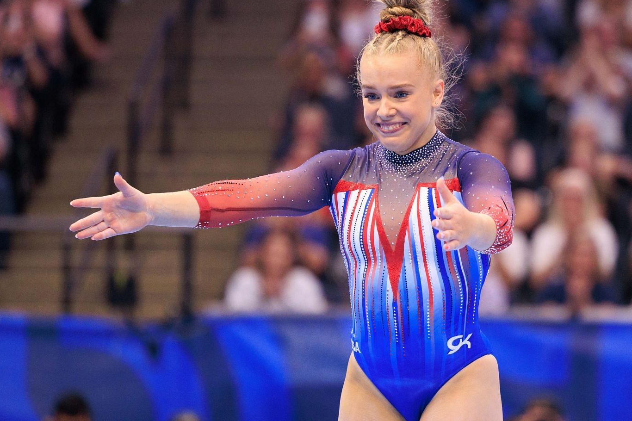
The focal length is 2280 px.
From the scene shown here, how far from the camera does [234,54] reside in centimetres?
2160

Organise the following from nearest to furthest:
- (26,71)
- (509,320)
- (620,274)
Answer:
(509,320) → (620,274) → (26,71)

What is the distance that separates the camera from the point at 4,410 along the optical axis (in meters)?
13.8

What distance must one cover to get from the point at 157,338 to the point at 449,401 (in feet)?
22.6

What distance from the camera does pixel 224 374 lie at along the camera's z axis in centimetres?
1387

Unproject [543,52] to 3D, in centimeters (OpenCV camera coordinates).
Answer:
(188, -130, 1879)

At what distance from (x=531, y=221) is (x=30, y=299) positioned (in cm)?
398

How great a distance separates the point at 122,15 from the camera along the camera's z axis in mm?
22566

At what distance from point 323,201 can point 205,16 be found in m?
14.6

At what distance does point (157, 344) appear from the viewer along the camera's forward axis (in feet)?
45.6

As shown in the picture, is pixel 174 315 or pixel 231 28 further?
pixel 231 28

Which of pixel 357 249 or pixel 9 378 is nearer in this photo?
pixel 357 249

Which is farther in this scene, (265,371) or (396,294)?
(265,371)

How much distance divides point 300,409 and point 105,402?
119 cm

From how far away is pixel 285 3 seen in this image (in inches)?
884

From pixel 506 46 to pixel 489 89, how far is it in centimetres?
49

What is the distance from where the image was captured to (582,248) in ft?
48.9

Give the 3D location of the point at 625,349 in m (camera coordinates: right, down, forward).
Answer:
(1.86, 0.84, 13.69)

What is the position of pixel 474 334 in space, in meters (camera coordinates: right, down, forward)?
(0.52, 0.41, 7.47)

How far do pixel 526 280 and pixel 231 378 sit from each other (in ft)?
9.39

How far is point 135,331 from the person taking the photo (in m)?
13.9

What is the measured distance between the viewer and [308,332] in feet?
45.7

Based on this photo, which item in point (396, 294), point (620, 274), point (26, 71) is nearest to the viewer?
point (396, 294)
